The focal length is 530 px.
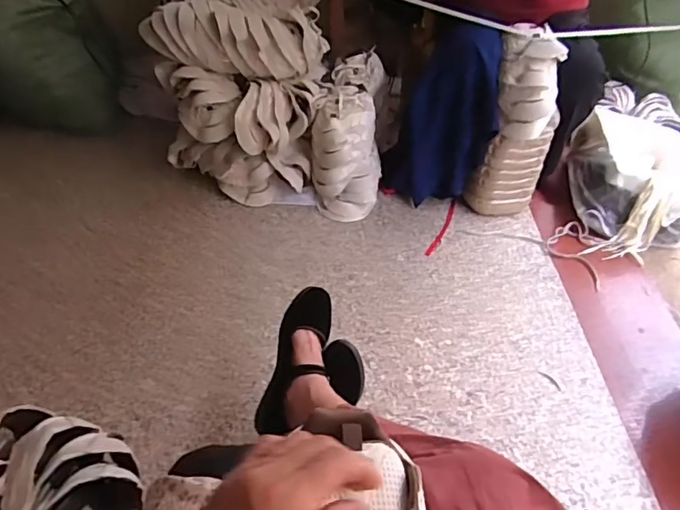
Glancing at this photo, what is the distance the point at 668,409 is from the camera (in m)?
0.957

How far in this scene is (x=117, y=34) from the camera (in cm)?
176.7

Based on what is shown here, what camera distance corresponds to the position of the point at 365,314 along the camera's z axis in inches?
44.57

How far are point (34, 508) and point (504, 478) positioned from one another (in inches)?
24.12

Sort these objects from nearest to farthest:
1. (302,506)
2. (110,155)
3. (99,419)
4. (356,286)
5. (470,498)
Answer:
(302,506)
(470,498)
(99,419)
(356,286)
(110,155)

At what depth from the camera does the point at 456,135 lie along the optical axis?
1.291 meters

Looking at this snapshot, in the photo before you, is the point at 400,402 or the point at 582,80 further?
the point at 582,80

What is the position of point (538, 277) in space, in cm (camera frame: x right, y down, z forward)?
(46.1, 5.3, 124.6)

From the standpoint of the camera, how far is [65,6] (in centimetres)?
153.8

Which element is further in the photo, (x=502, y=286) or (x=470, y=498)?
(x=502, y=286)

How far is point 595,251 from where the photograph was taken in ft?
4.401

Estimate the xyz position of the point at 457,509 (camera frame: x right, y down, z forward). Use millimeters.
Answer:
(93, 201, 422)

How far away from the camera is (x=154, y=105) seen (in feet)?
5.686

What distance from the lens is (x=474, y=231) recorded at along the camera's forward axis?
4.488ft

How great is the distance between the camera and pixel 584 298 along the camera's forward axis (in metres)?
1.200

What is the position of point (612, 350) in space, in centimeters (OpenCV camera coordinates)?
(55.5, 19.5, 108.7)

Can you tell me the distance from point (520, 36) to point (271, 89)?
0.602 meters

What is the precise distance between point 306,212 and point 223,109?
12.83 inches

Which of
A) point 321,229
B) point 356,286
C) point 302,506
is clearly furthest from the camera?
point 321,229

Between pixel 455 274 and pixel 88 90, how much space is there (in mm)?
1221

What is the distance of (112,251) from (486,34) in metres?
1.026

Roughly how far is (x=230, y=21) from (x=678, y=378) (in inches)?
47.70
